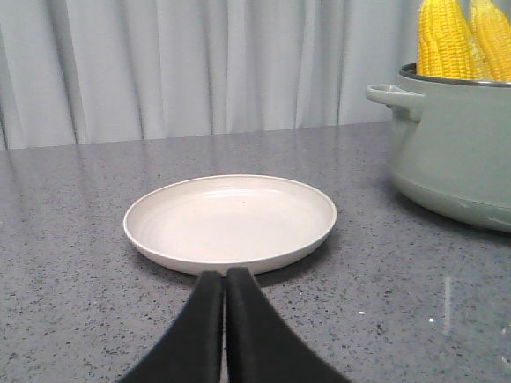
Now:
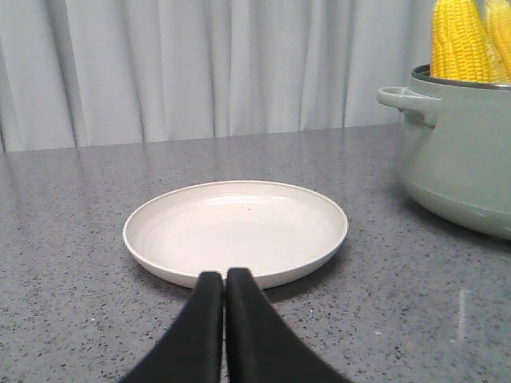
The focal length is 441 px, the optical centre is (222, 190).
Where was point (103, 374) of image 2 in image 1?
[105, 350]
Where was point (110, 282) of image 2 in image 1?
[111, 269]
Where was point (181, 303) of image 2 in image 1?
[179, 288]
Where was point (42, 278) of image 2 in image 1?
[46, 266]
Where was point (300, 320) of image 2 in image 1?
[290, 302]
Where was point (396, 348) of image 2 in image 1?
[378, 326]
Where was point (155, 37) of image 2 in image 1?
[154, 37]
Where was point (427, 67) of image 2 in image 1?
[414, 65]
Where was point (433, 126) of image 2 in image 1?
[417, 121]
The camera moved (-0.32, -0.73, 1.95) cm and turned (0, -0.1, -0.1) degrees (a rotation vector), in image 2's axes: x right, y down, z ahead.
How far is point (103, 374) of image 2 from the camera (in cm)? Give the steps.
Same point in image 1: (105, 350)
Lens distortion: small
With the camera's turn undone = (105, 350) rotated by (0, 0.1, 0.1) degrees = (106, 350)
Disparity in y = 350 − 374 = -24 px
Pixels from centre = 350 − 190 = 160 px
Depth = (focal length × move down − pixels from centre × move ahead) / disparity = (441 × (-0.73) − 160 × 1.95) / (-24) = (-321.93 − 312) / (-24) = -633.93 / (-24) = 26.4 cm
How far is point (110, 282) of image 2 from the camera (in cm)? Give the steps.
Same point in image 1: (111, 269)
Lens distortion: small
With the camera's turn undone = (111, 269) rotated by (0, 0.1, 0.1) degrees = (112, 269)
Disparity in y = 269 − 282 = -13 px
Pixels from centre = 269 − 190 = 79 px
Depth = (focal length × move down − pixels from centre × move ahead) / disparity = (441 × (-0.73) − 79 × 1.95) / (-13) = (-321.93 − 154.05) / (-13) = -475.98 / (-13) = 36.6 cm
